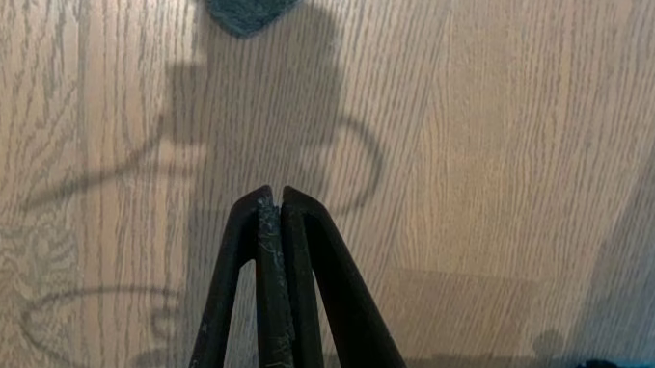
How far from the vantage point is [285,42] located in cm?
45.8

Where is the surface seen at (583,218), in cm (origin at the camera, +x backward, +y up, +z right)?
(-54.1, -2.9, 19.9)

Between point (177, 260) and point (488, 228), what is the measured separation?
251 mm

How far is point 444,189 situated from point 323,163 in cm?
9.8

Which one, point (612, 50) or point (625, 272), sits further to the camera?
point (625, 272)

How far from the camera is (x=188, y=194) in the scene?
482 millimetres

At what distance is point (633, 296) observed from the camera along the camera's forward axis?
22.58 inches

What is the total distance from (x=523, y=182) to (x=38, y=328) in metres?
0.413

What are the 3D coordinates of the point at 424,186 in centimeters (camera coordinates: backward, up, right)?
(-51.1, -0.3, 7.2)

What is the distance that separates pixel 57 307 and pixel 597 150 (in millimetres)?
446

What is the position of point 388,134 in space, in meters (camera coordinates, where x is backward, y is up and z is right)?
(-0.492, 0.036, 0.042)

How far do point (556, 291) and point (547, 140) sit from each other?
5.29 inches

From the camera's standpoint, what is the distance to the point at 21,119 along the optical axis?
441 mm

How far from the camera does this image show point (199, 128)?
0.467 m

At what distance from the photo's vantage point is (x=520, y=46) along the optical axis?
1.598 feet

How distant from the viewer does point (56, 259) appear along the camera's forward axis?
1.575 feet

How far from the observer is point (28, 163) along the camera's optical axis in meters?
0.452

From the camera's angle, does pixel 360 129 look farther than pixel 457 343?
No

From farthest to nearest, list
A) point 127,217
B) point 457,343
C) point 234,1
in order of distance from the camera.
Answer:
1. point 457,343
2. point 127,217
3. point 234,1

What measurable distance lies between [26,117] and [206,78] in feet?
0.447

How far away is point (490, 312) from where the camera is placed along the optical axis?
558mm

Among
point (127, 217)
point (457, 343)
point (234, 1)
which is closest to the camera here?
point (234, 1)

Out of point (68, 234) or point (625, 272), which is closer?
point (68, 234)
